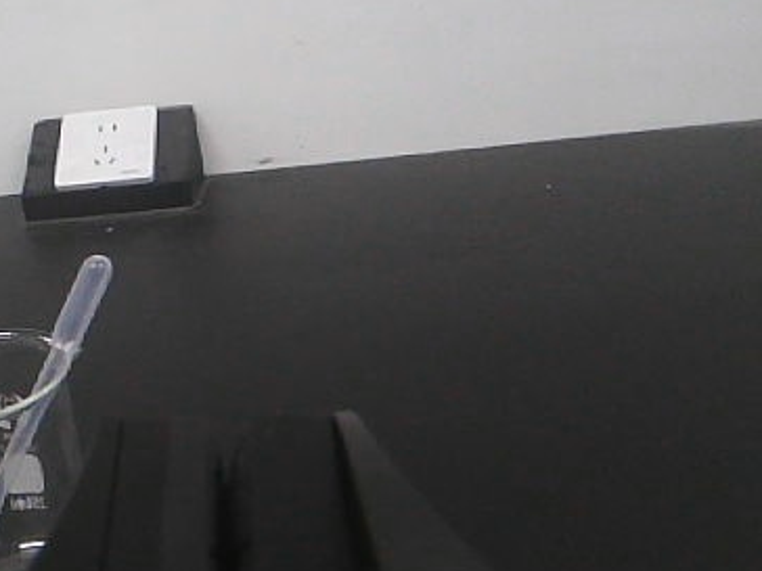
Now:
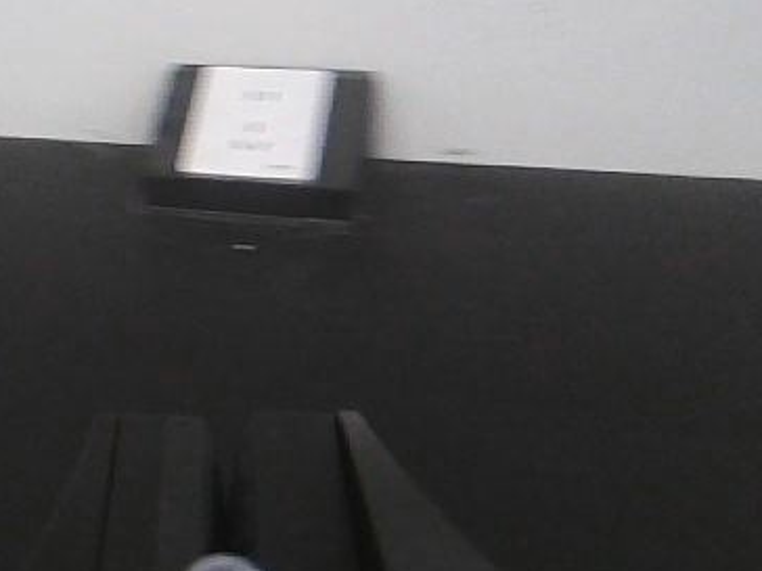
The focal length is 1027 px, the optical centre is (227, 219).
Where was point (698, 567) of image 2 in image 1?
[432, 308]
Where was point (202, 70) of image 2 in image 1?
[57, 120]
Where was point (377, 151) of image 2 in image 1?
[203, 165]
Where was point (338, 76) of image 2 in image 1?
[158, 109]
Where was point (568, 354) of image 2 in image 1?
[347, 239]
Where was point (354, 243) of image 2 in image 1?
[191, 215]
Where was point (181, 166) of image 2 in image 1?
[53, 183]
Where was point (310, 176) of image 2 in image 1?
[153, 174]
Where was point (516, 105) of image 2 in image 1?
[299, 115]
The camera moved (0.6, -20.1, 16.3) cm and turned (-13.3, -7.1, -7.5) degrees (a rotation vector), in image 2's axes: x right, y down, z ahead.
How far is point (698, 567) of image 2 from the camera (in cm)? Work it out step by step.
In image 1: (432, 308)
Lens distortion: small
With the camera's turn undone = (432, 308) rotated by (13.3, 7.1, 7.5) degrees = (572, 103)
Shift in y = 103 - 567 = -464 px
Pixels from centre = 103 - 219 = -116 px
Depth = (focal length · move down - pixels from centre · move ahead) / shift = (1027 · (-20.1) - (-116) · 16.3) / (-464) = (-20642.7 - (-1890.8)) / (-464) = -18751.9 / (-464) = 40.4 cm
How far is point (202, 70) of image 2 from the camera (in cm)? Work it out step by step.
In image 1: (57, 120)
Lens distortion: small
With the camera's turn undone = (57, 120) rotated by (13.3, 7.1, 7.5) degrees = (211, -142)
Shift in y = -142 - 70 = -212 px
Pixels from centre = -142 - 219 = -361 px
Depth = (focal length · move down - pixels from centre · move ahead) / shift = (1027 · (-20.1) - (-361) · 16.3) / (-212) = (-20642.7 - (-5884.3)) / (-212) = -14758.4 / (-212) = 69.6 cm
